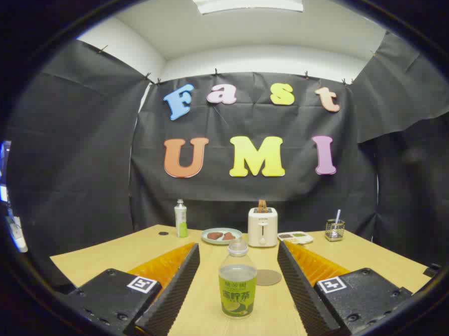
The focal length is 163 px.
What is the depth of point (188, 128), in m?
1.03
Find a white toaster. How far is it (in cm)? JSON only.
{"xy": [262, 226], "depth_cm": 61.9}
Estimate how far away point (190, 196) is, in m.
0.95
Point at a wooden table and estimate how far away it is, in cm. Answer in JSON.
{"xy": [116, 255], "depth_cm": 36.3}
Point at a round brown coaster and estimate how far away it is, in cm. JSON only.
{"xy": [268, 277], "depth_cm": 35.8}
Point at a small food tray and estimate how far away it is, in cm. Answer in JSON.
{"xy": [295, 237], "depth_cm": 67.7}
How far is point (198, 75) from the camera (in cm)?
107.8
